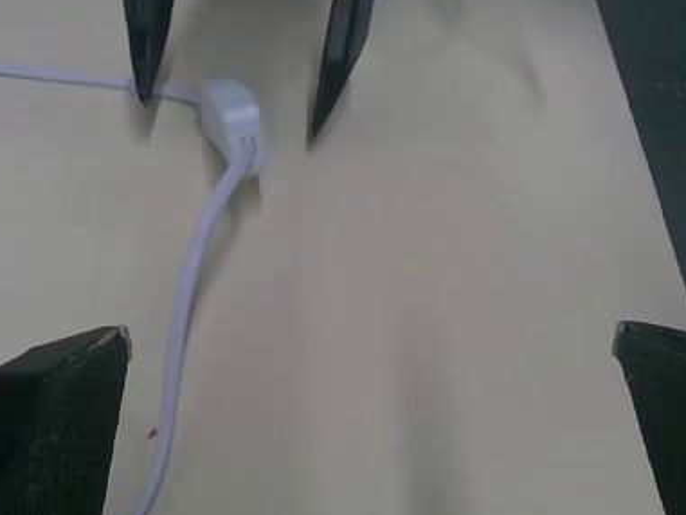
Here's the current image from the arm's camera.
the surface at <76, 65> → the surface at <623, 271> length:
9.3 inches
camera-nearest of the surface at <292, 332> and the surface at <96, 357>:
the surface at <96, 357>
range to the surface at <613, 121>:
11.7 inches
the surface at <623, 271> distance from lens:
9.8 inches
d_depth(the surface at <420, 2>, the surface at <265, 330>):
4.7 inches
